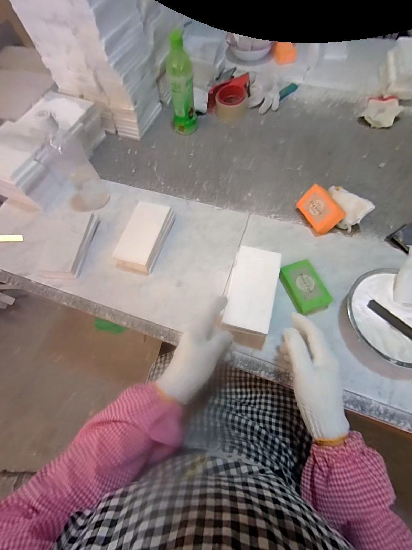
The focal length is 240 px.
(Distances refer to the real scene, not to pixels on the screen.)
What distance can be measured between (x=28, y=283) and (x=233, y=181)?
53.9 centimetres

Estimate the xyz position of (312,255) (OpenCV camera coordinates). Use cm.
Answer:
(22.5, -4.0, 49.8)

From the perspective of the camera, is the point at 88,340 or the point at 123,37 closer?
the point at 123,37

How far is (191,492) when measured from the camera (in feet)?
0.641

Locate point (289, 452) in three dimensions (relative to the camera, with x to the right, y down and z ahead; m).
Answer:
(0.137, 0.288, 0.385)

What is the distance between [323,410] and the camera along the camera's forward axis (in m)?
0.287

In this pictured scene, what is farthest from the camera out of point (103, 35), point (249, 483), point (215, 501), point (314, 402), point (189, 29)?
point (189, 29)

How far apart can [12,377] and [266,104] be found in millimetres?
1622

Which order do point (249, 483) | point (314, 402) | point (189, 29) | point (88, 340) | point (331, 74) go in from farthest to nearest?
point (88, 340), point (189, 29), point (331, 74), point (314, 402), point (249, 483)

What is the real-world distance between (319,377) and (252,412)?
20.6 cm

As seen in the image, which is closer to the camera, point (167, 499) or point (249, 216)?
point (167, 499)

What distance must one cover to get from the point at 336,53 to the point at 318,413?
1.131 metres

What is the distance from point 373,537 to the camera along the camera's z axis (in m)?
0.247

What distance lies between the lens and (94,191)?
1.875 ft

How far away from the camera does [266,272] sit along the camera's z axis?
0.414m

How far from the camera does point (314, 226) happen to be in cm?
50.9

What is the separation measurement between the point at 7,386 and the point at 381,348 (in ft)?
5.155

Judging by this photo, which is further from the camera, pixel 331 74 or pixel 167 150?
pixel 331 74

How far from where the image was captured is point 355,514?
0.256 metres

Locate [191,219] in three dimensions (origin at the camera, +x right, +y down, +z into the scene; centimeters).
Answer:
(-3.5, -13.0, 55.4)

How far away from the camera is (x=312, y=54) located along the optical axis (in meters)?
0.789

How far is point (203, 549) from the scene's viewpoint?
147mm

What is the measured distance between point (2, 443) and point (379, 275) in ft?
5.532
